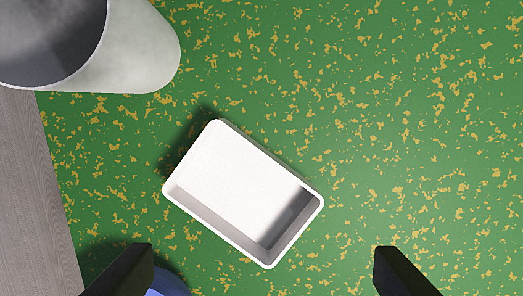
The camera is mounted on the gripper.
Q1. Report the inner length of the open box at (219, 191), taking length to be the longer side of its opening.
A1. 170 millimeters

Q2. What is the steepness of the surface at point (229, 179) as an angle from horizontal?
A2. 0 deg

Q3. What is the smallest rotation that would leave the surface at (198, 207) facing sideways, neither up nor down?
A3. 0 deg

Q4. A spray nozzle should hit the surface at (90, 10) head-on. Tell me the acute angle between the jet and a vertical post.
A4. 87 deg

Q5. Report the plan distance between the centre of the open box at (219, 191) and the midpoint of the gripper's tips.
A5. 62 millimeters

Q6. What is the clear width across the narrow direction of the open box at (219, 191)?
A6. 113 millimeters

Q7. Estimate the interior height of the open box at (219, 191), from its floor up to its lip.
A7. 45 millimeters

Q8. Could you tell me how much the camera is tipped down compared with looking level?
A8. 83 deg

